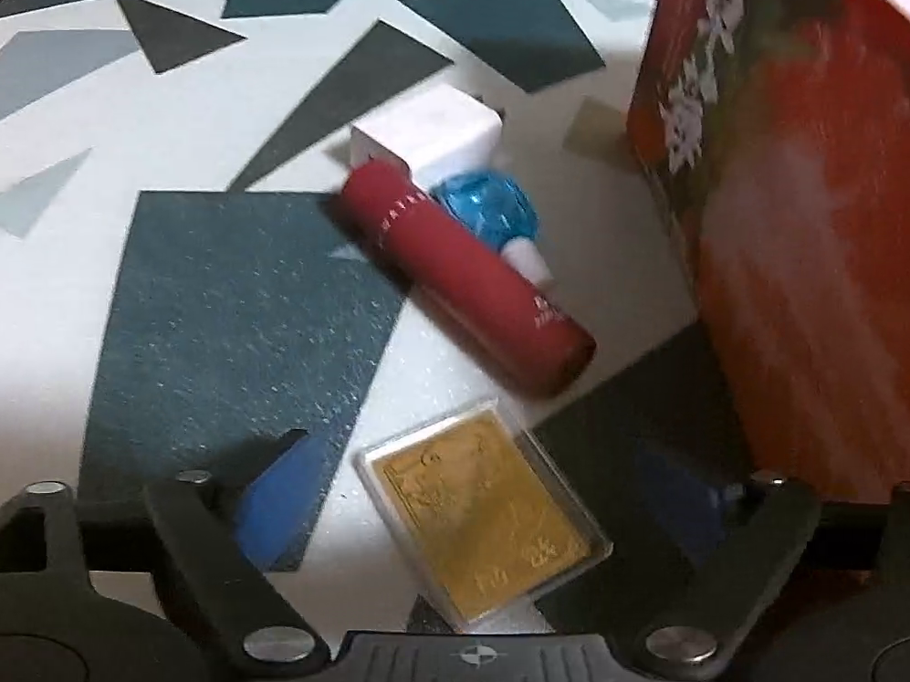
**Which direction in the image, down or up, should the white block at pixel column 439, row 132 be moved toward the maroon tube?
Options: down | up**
down

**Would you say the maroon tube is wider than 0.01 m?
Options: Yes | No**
Yes

